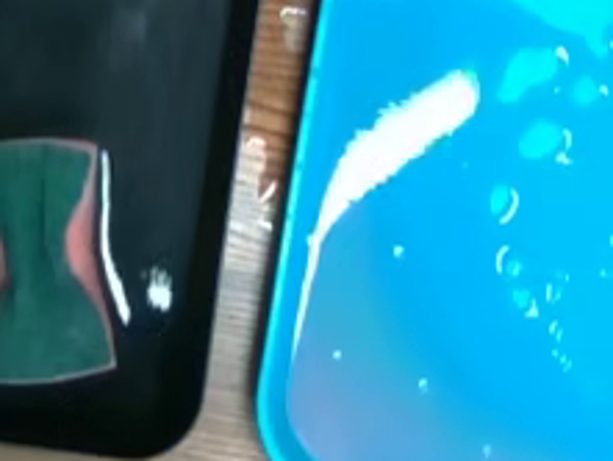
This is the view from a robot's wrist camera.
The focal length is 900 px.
Q1. From where this photo was taken, how far away is the surface at (594, 154)? Measure in inches. Roughly is fine.
A1. Looking through the camera, the surface at (594, 154) is about 16 in away.

Q2. Distance of the surface at (367, 115) from the lens? Measure in inches. Roughly is fine.
A2. Along the camera's viewing axis, the surface at (367, 115) is 15 in out.

Q3. Could you estimate how far the surface at (228, 376) is from the camera? Measure in inches. Roughly is fine.
A3. The camera sees the surface at (228, 376) at a depth of 15 in.

Q4. Taking 30 in as the threshold, is the surface at (361, 242) beyond it from the camera?
A4. no

Q5. Distance between the surface at (226, 317) and the surface at (367, 115) please
Measure in inches. Roughly is fine.
A5. The actual distance between the surface at (226, 317) and the surface at (367, 115) is close to 4 in.

